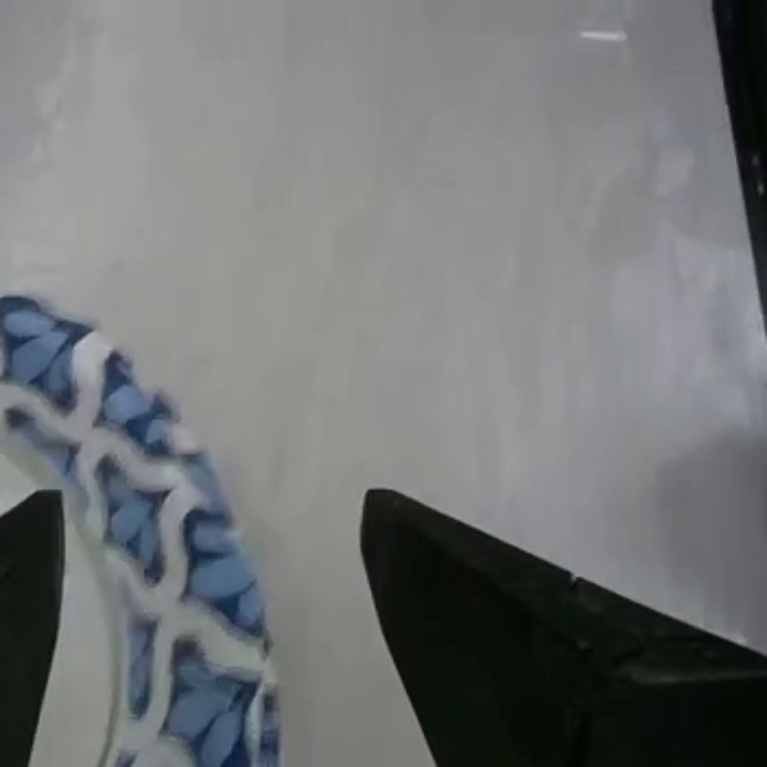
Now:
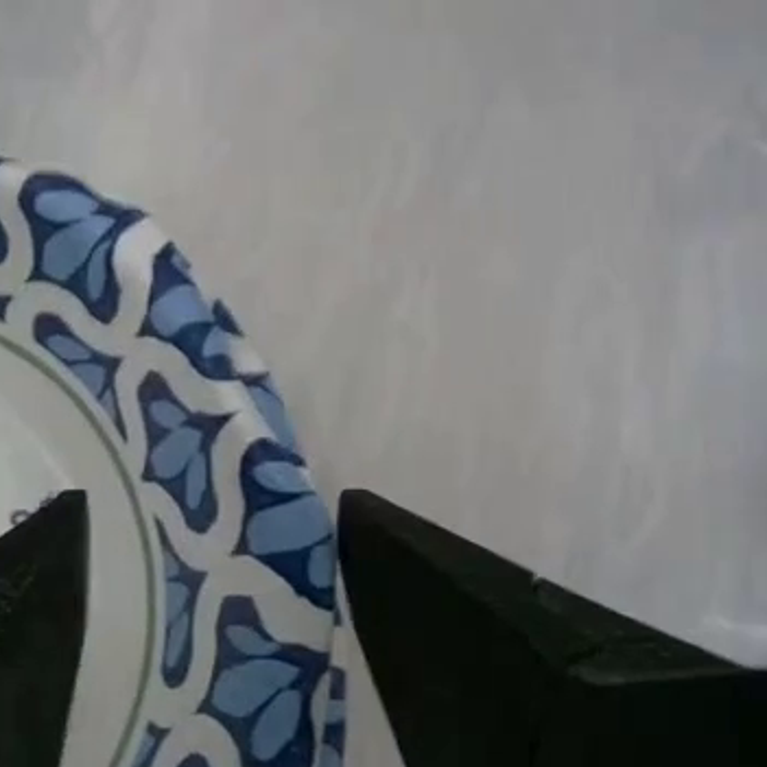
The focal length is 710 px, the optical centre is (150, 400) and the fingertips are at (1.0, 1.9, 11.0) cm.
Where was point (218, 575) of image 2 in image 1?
[170, 619]
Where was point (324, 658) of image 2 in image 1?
[257, 680]
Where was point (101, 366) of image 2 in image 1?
[63, 450]
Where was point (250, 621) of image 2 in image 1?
[196, 654]
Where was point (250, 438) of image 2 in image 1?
[187, 508]
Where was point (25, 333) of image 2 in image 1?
out of view
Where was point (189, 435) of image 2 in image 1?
[139, 506]
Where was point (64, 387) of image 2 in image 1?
[28, 470]
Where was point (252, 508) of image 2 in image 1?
[194, 563]
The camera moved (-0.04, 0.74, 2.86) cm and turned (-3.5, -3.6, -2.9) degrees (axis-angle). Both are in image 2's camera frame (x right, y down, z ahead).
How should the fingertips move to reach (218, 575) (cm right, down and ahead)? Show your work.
Same point in image 1: (170, 619)
Lens distortion: small
With the camera's turn undone = (170, 619) rotated by (3.5, 3.6, 2.9) degrees = (204, 575)
Parallax in x = 204 - 218 = -14 px
Pixels from centre = 204 - 150 = 54 px
Depth = (focal length * move right - pixels from centre * move ahead) / parallax = (710 * (-0.04) - 54 * 2.86) / (-14) = (-28.4 - 154.44) / (-14) = -182.84 / (-14) = 13.1 cm
Right of the camera = (x - centre x) * depth / focal length = (218 - 150) * 13.1 / 710 = 1.3 cm
Down from the camera = (y - centre y) * depth / focal length = (575 - 400) * 13.1 / 710 = 3.2 cm
From the fingertips = (right, down, depth) - fingertips = (1.3, 3.2, 13.1) - (1.0, 1.9, 11.0) = (0.3, 1.3, 2.1) cm
Would closing now pinch that exact spot? no
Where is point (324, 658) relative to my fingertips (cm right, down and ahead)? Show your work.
Same point in image 1: (257, 680)
Lens distortion: small
With the camera's turn undone = (257, 680) rotated by (3.5, 3.6, 2.9) degrees = (287, 640)
Parallax in x = 287 - 324 = -37 px
Pixels from centre = 287 - 150 = 137 px
Depth = (focal length * move right - pixels from centre * move ahead) / parallax = (710 * (-0.04) - 137 * 2.86) / (-37) = (-28.4 - 391.82) / (-37) = -420.22 / (-37) = 11.4 cm
Right of the camera = (x - centre x) * depth / focal length = (324 - 150) * 11.4 / 710 = 2.8 cm
Down from the camera = (y - centre y) * depth / focal length = (658 - 400) * 11.4 / 710 = 4.1 cm
From the fingertips = (right, down, depth) - fingertips = (2.8, 4.1, 11.4) - (1.0, 1.9, 11.0) = (1.8, 2.2, 0.4) cm
Would closing now pinch that exact spot? no
